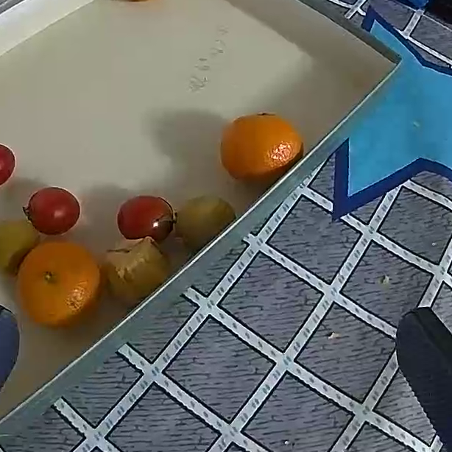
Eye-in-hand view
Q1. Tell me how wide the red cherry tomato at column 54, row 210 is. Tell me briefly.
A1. The breadth of the red cherry tomato at column 54, row 210 is about 2.4cm.

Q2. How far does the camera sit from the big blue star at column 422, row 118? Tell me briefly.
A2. Looking through the camera, the big blue star at column 422, row 118 is about 25.1cm away.

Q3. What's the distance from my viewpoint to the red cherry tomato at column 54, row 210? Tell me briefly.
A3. The red cherry tomato at column 54, row 210 is at a depth of 19.7cm.

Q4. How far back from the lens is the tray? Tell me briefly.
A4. Relative to the camera, the tray sits at a depth of 25.6cm.

